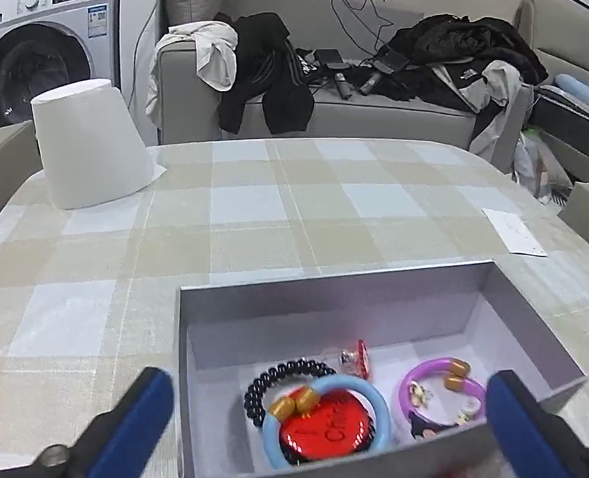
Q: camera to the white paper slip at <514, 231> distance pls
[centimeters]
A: 37.0
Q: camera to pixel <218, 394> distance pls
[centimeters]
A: 19.6
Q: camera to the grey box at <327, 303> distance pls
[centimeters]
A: 20.0
